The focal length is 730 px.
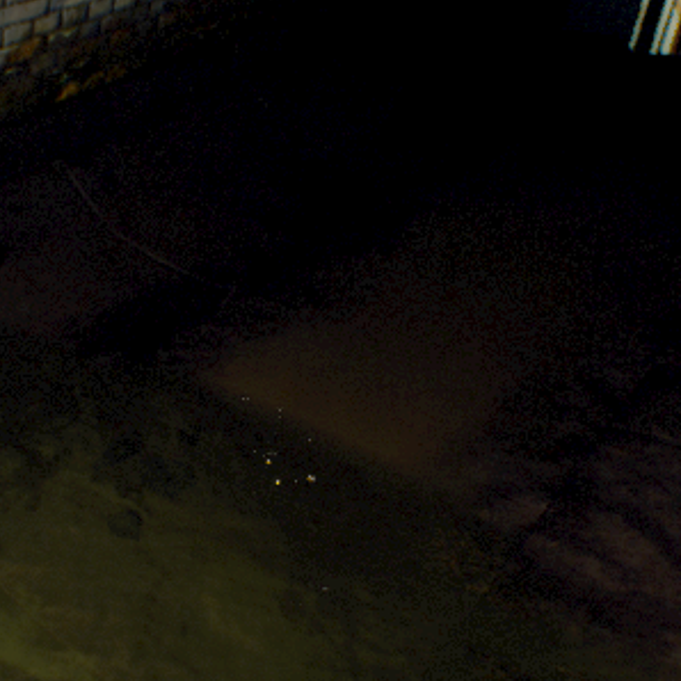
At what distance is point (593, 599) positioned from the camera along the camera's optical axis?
1741 millimetres

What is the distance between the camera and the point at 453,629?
5.99ft

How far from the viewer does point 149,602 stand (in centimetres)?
194

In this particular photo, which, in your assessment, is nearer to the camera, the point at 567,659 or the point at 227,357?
the point at 567,659

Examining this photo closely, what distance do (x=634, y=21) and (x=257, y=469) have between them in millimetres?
9997

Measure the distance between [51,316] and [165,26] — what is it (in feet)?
7.07

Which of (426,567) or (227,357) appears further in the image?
(227,357)

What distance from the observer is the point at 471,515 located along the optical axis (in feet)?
7.01

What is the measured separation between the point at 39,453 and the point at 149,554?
0.69m

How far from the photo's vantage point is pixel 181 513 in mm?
2208

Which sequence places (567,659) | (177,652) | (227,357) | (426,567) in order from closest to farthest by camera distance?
1. (567,659)
2. (177,652)
3. (426,567)
4. (227,357)

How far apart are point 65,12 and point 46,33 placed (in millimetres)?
153

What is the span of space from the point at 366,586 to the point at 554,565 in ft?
1.58

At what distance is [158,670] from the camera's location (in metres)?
1.76

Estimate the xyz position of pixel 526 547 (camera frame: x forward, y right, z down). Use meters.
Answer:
(1.89, 0.47, 0.54)

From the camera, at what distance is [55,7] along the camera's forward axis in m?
3.72

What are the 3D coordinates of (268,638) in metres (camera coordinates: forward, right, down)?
(1.83, -0.19, 0.78)

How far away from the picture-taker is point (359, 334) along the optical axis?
296cm

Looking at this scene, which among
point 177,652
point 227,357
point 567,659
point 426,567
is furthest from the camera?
point 227,357

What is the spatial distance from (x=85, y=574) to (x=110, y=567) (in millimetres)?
74

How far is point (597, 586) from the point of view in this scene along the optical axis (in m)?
1.77

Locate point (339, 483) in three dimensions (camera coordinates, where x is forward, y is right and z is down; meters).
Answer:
(2.28, -0.01, 0.46)

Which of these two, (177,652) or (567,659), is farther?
(177,652)
